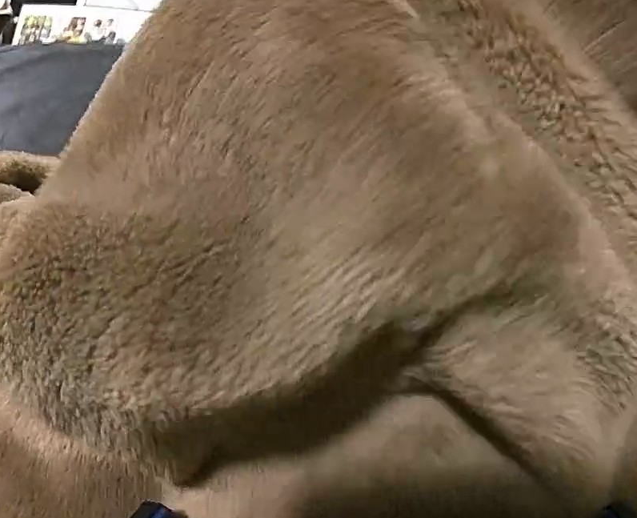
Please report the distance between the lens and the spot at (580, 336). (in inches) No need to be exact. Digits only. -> 3
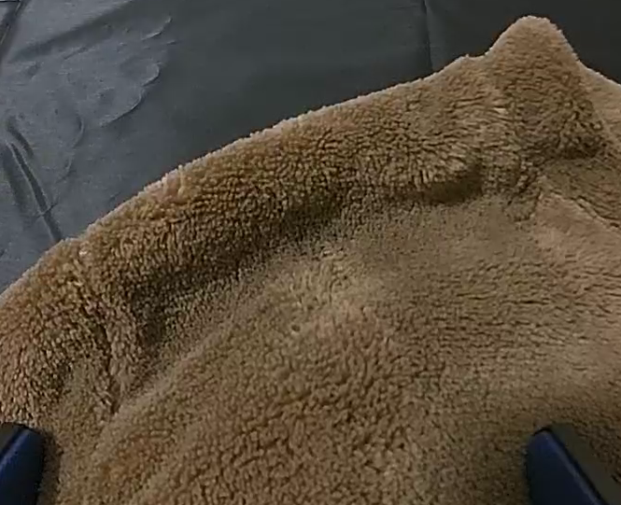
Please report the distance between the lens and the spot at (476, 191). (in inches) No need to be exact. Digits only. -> 5
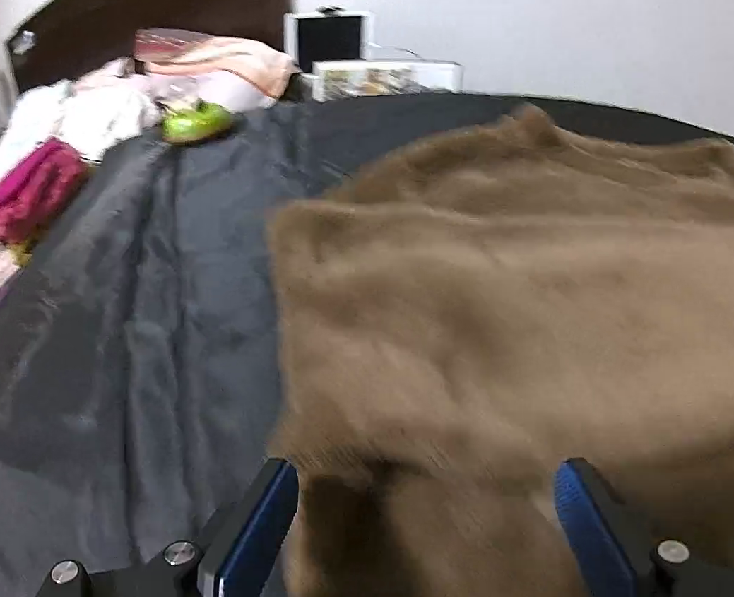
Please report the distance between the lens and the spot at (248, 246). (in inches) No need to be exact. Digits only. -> 11
